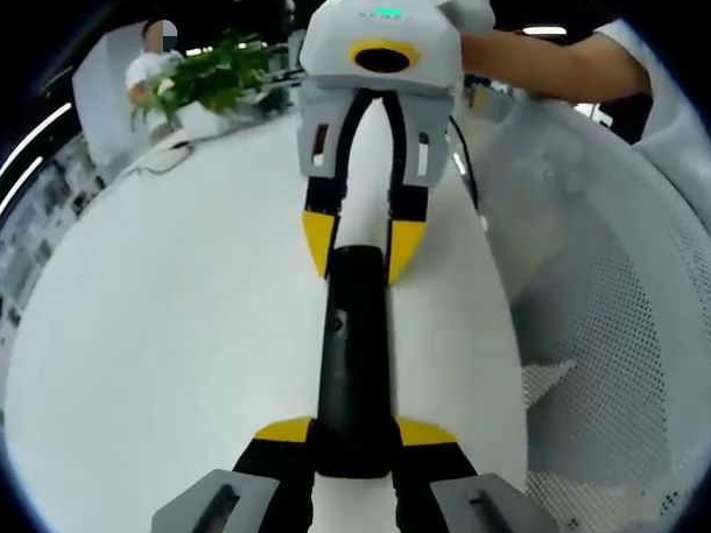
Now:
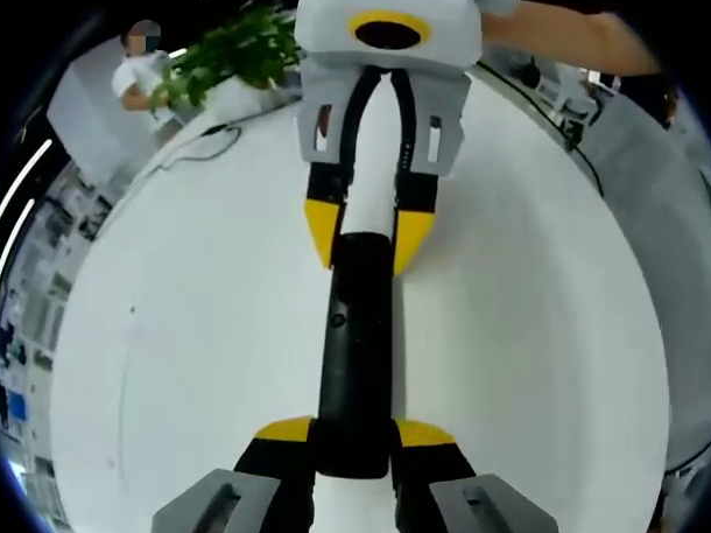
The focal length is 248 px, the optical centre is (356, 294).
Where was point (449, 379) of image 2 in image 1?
[171, 355]
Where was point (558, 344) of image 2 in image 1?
[269, 360]
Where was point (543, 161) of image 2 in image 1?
hidden
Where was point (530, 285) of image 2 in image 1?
[271, 296]
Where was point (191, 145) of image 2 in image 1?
[162, 155]
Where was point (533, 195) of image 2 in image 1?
[351, 212]
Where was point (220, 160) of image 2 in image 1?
[165, 176]
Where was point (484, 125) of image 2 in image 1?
[366, 151]
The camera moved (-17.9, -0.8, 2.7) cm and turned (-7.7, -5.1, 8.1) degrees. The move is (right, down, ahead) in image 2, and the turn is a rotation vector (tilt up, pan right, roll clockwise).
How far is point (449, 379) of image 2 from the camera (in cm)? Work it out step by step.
In image 1: (171, 355)
Lens distortion: too large to triangulate
Depth by eye ≈ 13.8 cm
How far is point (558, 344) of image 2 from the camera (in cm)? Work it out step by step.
In image 1: (269, 360)
Lens distortion: too large to triangulate
Depth by eye ≈ 12.9 cm
